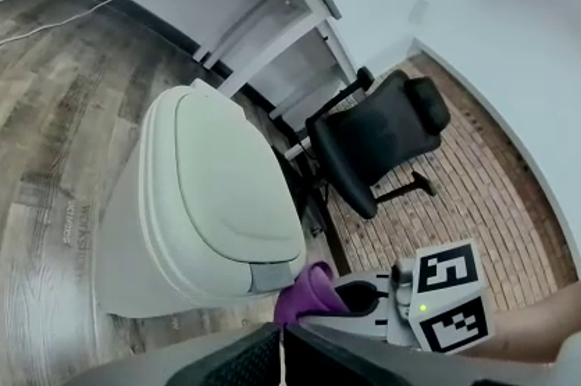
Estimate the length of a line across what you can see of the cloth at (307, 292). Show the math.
Real size ≈ 5.1 cm
Endpoints: (304, 269), (311, 314)
Apparent size = √((311 - 304)² + (314 - 269)²) = 46 px
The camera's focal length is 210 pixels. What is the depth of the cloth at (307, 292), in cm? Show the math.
Depth = focal length × real size / apparent size = 210 × 5.1 / 46 = 23.3 cm
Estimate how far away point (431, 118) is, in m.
0.982
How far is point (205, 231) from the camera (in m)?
0.161
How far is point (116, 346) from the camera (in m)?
0.334
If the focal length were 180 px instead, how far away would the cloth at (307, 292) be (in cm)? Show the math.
Depth = focal length × real size / apparent size = 180 × 5.1 / 46 = 20.0 cm
